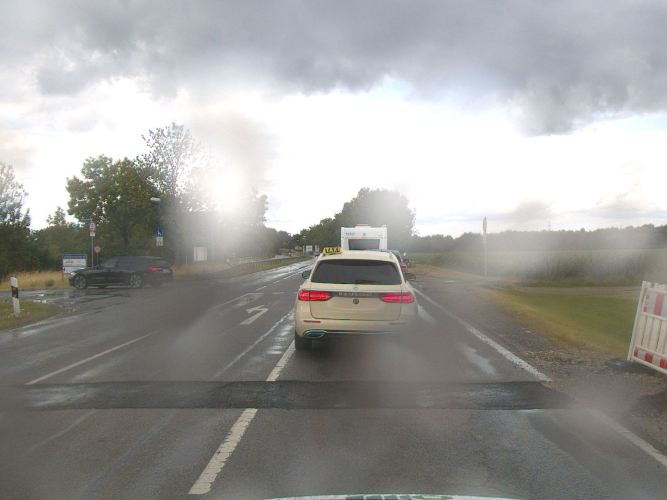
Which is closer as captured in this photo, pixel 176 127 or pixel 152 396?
pixel 152 396

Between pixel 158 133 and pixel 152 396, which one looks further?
pixel 158 133

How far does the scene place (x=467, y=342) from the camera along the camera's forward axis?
36.9ft

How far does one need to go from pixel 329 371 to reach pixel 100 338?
5.51 m

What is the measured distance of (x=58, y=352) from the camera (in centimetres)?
1078

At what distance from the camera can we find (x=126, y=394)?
7.26m

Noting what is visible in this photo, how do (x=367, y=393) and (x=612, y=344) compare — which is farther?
(x=612, y=344)

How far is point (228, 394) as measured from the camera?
7187 millimetres

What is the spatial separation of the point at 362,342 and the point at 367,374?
18.0 inches

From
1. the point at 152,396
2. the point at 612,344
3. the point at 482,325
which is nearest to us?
the point at 152,396

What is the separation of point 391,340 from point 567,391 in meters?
2.59

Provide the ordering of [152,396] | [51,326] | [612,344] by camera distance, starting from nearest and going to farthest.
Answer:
[152,396], [612,344], [51,326]

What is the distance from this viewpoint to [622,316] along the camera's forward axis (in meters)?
19.9

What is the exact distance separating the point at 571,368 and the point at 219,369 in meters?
4.58

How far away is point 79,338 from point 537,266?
32.6 m

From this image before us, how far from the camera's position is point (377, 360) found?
9.12m

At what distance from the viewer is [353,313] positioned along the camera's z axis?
9.12m

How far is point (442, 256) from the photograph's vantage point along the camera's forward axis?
253ft

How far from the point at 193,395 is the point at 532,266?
34.9 m

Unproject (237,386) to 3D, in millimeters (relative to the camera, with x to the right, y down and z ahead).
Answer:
(-1084, 1474, 7718)

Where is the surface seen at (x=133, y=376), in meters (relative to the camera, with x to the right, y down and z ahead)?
(-2.43, 1.47, 8.32)

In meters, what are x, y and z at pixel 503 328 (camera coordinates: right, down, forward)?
(3.53, 1.56, 13.87)

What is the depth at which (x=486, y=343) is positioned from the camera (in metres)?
11.1
